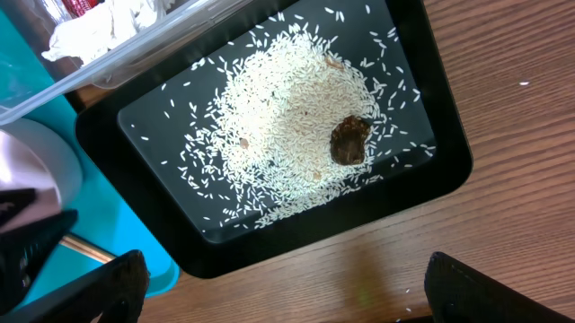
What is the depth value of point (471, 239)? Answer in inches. 11 inches
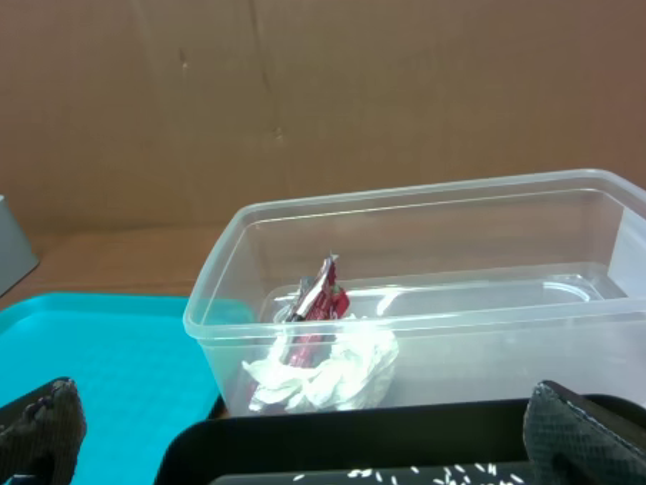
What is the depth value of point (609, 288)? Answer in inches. 15 inches
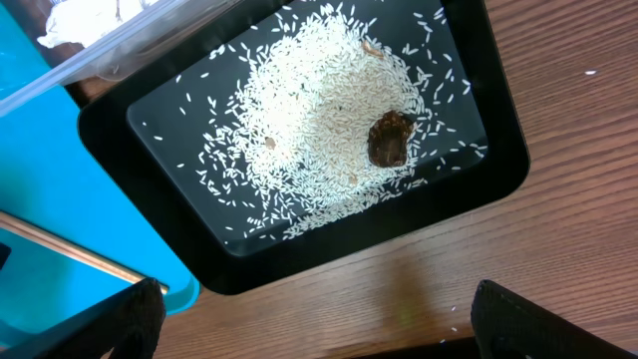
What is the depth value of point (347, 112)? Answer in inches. 9 inches
